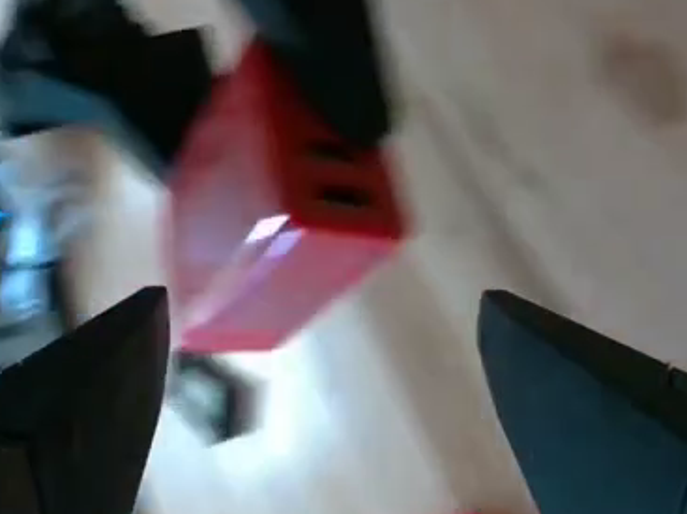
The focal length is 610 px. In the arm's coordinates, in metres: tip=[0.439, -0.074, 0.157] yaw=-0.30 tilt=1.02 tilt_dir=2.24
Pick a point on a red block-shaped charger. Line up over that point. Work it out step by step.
Red block-shaped charger: at (285, 223)
Going straight down, the gripper lands at: (656, 320)
Error right in the image ≈ 0.007 m (measured parallel to the ground, though from here the point appears left of the landing spot)
Error up in the image ≈ 0.017 m
Image right, in the arm's axes = (cos(yaw), sin(yaw)) = (cos(-0.30), sin(-0.30)) = (0.955, -0.296)
Image up, in the arm's axes = (-sin(yaw), cos(yaw)) = (0.296, 0.955)
Move = error right * image right + error up * image up = 0.007 * (0.955, -0.296) + 0.017 * (0.296, 0.955) = (0.012, 0.014) m
Target = tip + move = (0.439, -0.074) + (0.012, 0.014) = (0.451, -0.060) m
Length of the move = sqrt(0.012^2 + 0.014^2) = 0.018 m
Lined up already (within 0.02 m)? 0.018 < 0.02, so yes
